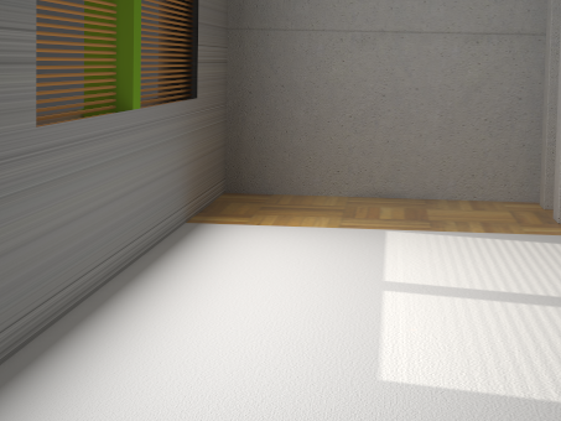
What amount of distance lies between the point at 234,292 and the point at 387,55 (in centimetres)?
329

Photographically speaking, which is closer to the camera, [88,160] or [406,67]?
[88,160]

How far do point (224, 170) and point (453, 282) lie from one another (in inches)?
120

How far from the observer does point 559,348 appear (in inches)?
137

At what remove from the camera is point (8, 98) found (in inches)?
124

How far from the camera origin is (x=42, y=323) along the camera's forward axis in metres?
3.56

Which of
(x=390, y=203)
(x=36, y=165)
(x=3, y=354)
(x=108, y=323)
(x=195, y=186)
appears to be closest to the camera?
(x=3, y=354)

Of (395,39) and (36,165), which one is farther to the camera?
(395,39)

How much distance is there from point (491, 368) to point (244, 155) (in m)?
4.21

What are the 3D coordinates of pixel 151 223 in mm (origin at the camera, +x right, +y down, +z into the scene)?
(-597, 58, 5106)

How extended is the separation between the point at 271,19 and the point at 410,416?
4.71m

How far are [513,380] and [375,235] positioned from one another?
2.55 m

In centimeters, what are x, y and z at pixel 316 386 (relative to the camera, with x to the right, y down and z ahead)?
(10, 48, 302)

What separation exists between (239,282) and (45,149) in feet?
3.84

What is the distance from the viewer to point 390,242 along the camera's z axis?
5.45m

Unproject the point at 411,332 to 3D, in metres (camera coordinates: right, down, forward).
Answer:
(0.43, 0.40, 3.64)

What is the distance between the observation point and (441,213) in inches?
256

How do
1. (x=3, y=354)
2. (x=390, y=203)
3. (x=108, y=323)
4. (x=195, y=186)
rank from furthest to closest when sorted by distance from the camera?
(x=390, y=203), (x=195, y=186), (x=108, y=323), (x=3, y=354)

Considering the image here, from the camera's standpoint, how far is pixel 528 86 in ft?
23.0

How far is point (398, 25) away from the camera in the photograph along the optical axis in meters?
7.05

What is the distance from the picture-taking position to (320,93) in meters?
7.16

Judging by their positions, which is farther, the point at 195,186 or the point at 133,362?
the point at 195,186

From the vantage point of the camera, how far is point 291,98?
7185 millimetres
